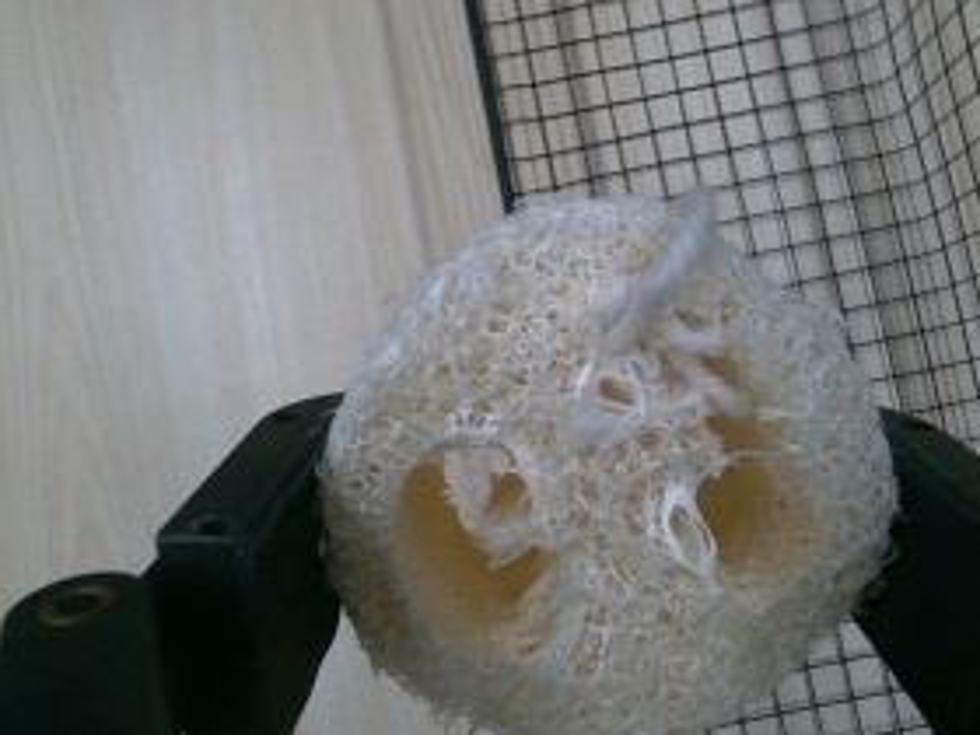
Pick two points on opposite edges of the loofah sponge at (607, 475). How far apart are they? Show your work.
True size ≈ 5.6 cm
Edge pixels: (403, 680), (789, 294)
Size in the image = √((789 - 403)² + (680 - 294)²) = 546 px
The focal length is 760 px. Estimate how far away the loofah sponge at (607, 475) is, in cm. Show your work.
Distance from the camera = focal length · true size / size in the image = 760 · 5.6 / 546 = 7.8 cm
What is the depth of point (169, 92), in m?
0.28
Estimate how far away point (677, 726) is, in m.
0.08
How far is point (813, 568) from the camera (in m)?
0.08
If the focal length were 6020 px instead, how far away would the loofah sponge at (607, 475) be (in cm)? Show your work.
Distance from the camera = focal length · true size / size in the image = 6020 · 5.6 / 546 = 61.7 cm
